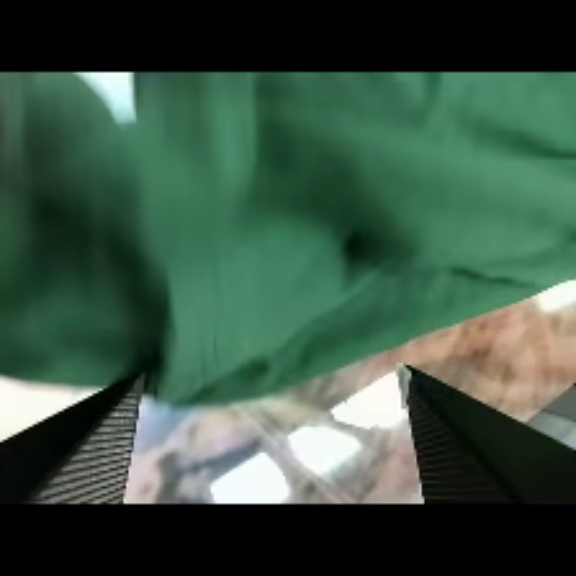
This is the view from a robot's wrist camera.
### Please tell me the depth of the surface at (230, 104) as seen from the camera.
About 26.1cm

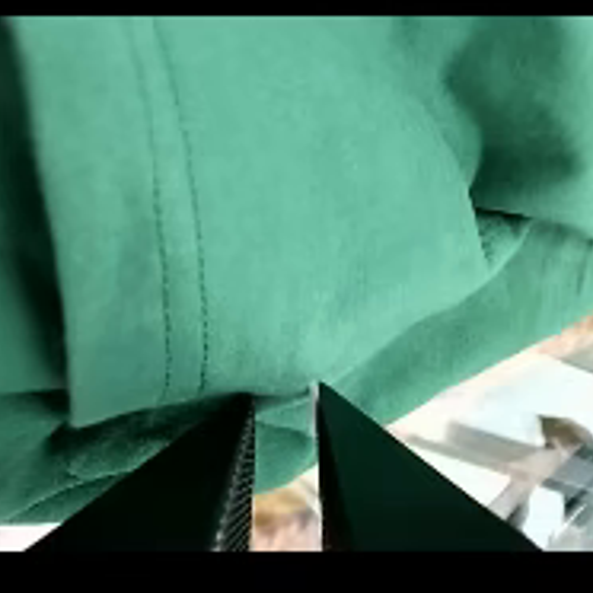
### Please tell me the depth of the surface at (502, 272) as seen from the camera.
About 24.7cm

